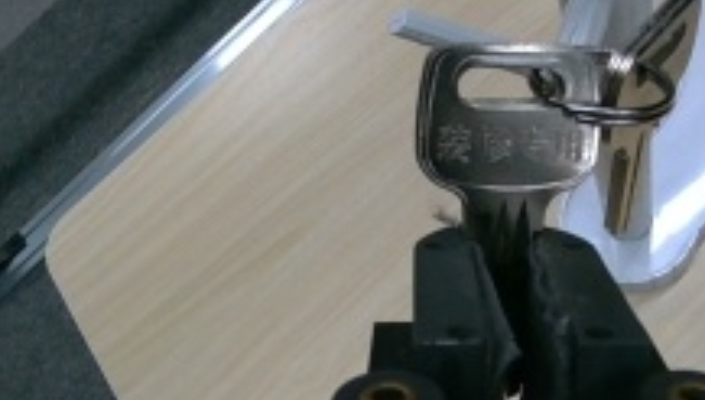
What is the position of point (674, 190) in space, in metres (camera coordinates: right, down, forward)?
(0.136, -0.004, 0.283)

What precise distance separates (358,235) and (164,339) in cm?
11.4

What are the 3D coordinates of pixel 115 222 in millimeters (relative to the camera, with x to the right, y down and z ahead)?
(-129, 13, 409)

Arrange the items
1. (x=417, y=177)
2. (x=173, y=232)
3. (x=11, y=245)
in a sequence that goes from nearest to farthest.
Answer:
(x=417, y=177), (x=173, y=232), (x=11, y=245)

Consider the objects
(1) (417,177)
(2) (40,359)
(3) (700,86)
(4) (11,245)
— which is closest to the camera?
(3) (700,86)

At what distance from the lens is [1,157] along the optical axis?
1.474 metres

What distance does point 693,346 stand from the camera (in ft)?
0.894

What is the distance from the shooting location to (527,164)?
106 mm

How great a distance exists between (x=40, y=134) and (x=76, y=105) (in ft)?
0.296

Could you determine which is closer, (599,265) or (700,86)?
(599,265)

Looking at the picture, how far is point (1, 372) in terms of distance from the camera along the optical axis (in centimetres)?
121.2

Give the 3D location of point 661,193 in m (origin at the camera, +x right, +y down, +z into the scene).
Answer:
(0.130, -0.003, 0.284)

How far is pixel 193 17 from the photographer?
141.8 centimetres

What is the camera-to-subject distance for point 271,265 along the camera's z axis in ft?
1.184

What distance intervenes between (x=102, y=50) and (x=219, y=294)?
1.236 meters

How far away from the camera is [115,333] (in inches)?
15.02

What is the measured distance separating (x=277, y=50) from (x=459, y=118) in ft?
1.037

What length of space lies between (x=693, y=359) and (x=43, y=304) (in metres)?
1.169

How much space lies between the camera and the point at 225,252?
0.374 meters

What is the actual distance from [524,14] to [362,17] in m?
0.090

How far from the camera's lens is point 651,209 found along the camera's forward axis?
0.888 feet

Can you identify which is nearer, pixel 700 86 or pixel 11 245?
pixel 700 86

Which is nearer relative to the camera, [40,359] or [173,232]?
[173,232]
